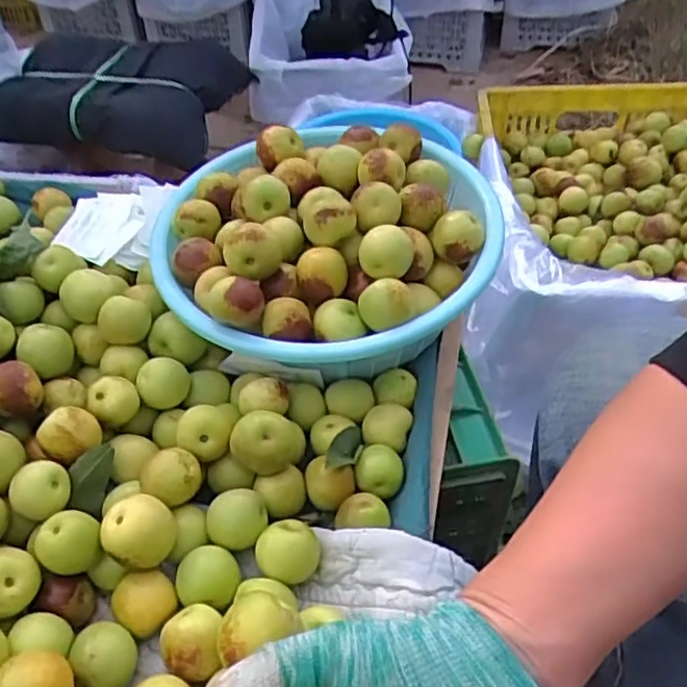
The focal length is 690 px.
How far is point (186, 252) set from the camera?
52.0 cm

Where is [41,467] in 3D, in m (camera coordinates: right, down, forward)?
(-0.184, 0.076, 0.422)

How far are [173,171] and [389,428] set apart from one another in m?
0.801

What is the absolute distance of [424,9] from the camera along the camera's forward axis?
5.979ft

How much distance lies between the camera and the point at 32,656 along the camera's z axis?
339mm

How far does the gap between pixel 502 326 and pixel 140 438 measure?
444mm

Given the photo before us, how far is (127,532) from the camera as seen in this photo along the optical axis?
38.5 cm

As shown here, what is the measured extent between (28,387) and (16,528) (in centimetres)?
9.2

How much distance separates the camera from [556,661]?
27.9cm

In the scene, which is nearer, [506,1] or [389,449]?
[389,449]

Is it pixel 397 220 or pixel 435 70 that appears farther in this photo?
pixel 435 70

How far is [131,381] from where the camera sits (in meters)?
0.485

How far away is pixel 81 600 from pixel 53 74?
1061 millimetres

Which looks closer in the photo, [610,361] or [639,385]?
[639,385]

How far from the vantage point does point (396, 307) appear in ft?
1.530

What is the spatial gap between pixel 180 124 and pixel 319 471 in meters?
0.823

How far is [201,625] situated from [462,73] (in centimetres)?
171.8

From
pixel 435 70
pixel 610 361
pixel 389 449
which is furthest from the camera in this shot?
pixel 435 70

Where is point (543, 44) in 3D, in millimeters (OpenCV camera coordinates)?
(545, -815, 1884)

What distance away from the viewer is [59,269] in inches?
20.45

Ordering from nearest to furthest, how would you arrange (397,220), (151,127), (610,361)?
(397,220) → (610,361) → (151,127)

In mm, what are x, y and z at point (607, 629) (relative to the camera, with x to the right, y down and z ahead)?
(108, 117, 283)

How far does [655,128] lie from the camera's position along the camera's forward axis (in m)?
1.059
